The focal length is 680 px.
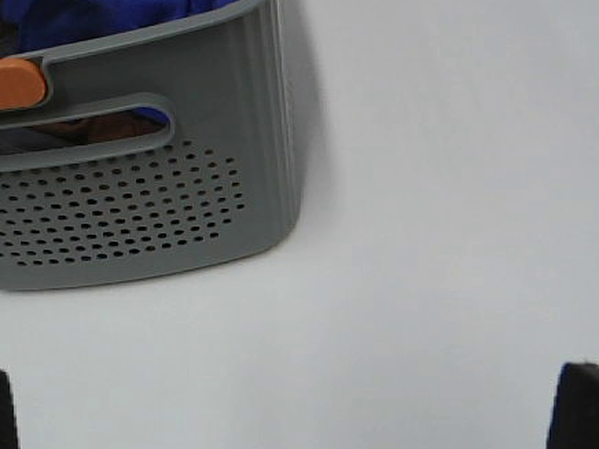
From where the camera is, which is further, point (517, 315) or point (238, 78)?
point (517, 315)

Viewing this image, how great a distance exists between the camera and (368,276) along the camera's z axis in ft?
1.464

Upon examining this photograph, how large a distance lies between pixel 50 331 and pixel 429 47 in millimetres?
391

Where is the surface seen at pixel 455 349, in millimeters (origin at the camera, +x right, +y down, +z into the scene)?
(93, 75, 406)

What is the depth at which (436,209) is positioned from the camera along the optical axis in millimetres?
479

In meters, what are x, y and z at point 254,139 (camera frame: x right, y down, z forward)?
(-0.025, -0.048, 0.380)

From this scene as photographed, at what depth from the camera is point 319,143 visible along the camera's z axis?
53.3 centimetres

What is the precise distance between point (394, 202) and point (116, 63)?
9.38 inches

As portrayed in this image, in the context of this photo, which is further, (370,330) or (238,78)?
(370,330)

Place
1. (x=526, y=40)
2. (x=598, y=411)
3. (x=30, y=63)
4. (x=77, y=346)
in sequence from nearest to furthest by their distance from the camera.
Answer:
(x=598, y=411) < (x=30, y=63) < (x=77, y=346) < (x=526, y=40)

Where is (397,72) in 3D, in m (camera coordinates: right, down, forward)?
(0.084, -0.130, 0.583)

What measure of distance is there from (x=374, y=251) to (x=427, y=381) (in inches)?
3.95

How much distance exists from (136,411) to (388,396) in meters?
0.148

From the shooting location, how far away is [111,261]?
431 millimetres

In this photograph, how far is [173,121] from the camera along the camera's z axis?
1.142ft

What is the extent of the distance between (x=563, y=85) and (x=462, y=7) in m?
0.137

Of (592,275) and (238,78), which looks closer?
(238,78)

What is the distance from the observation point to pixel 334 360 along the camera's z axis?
408 mm

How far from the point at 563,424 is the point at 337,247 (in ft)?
1.140

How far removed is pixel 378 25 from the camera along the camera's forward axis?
63.0 cm

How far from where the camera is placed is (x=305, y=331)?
423mm

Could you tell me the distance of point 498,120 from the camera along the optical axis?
0.533 meters

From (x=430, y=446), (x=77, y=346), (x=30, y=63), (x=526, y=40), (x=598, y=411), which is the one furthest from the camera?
(x=526, y=40)
